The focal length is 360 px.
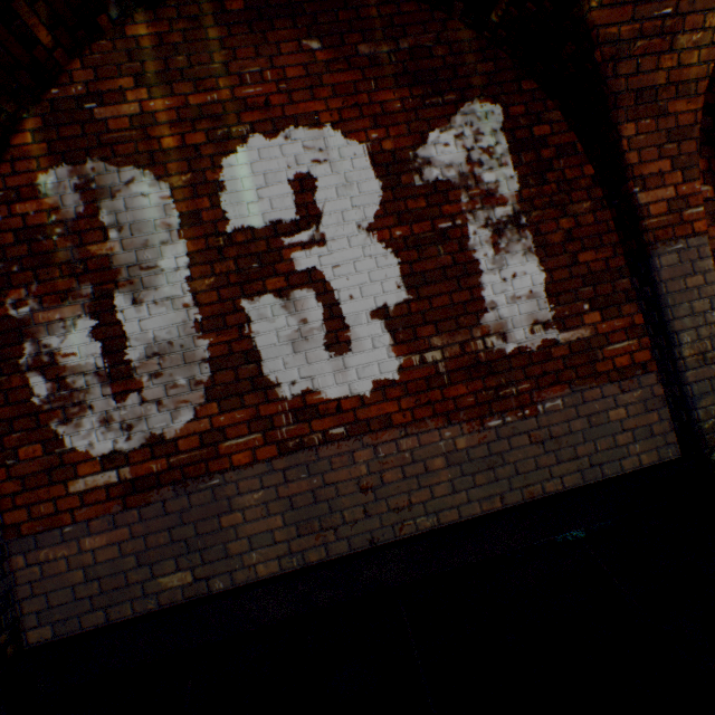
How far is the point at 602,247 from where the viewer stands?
8.88 ft

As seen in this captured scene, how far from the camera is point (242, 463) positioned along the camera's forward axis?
93.3 inches

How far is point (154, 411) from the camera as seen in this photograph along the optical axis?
7.67ft

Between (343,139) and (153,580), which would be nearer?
(153,580)

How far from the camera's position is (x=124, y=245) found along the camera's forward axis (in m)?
2.38

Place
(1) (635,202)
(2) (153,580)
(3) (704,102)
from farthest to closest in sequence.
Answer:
1. (3) (704,102)
2. (1) (635,202)
3. (2) (153,580)

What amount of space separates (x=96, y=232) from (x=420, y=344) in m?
2.30

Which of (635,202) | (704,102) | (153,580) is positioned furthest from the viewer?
(704,102)

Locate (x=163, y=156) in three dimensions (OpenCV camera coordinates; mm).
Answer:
(-1323, -1368, 2439)

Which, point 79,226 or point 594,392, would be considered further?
point 594,392

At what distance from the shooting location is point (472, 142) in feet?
8.72

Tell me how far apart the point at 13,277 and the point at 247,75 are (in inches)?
81.7

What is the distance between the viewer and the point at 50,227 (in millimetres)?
2344

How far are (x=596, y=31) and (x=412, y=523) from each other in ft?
11.1

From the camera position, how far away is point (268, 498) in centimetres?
237

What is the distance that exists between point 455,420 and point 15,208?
325 cm

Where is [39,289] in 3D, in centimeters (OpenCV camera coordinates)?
(-206, -44, 231)

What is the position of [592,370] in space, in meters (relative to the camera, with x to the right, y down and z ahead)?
(1.74, 0.09, 2.64)

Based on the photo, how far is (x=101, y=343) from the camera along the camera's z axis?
233 cm

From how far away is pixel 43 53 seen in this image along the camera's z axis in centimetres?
227

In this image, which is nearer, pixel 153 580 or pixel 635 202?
pixel 153 580

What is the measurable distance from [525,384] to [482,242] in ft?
3.55

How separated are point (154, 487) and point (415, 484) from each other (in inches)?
67.5
